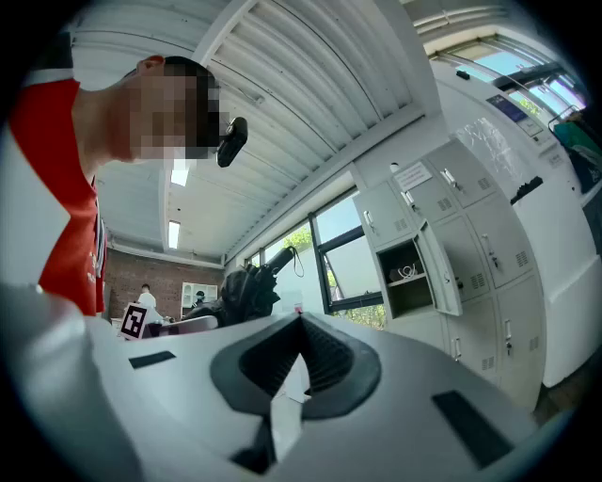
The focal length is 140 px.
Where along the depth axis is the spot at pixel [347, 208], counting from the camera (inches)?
79 inches.

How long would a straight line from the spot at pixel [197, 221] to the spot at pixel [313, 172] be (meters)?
2.52 meters.

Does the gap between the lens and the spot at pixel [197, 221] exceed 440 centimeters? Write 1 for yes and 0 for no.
0

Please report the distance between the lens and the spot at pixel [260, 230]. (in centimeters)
283 centimeters.

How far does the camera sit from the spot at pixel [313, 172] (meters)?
2.01 meters.

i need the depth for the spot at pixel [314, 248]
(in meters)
2.10 meters.

